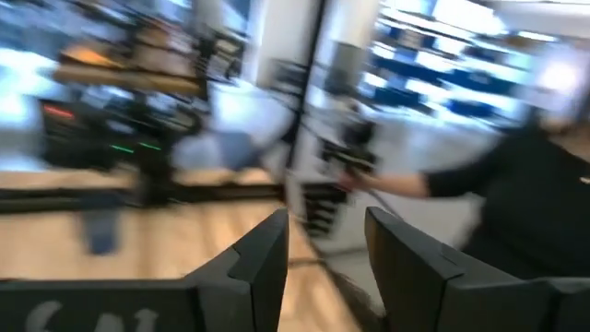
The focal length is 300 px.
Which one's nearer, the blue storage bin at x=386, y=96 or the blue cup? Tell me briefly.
Going with the blue cup.
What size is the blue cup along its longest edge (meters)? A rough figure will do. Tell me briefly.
Around 0.09 m long.
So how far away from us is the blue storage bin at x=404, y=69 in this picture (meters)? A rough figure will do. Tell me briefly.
4.31 m.
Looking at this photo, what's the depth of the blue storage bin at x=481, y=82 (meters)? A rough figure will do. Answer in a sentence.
I'd say 4.24 m.
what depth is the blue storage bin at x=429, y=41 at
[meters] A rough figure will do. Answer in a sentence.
The camera is 4.16 m from the blue storage bin at x=429, y=41.
